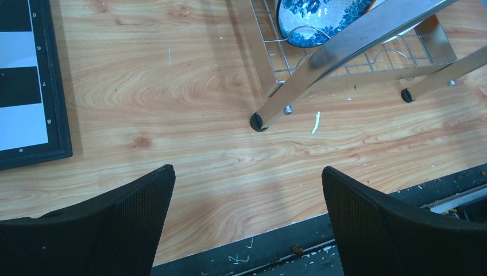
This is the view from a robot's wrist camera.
How far in front of the end effector tip, along its axis, is the blue-and-white patterned bowl @ x=327, y=14? -> 23.0 centimeters
Need to know: does aligning with the blue-and-white patterned bowl @ x=327, y=14 require a leftward move of the jaws? True or false? -> false
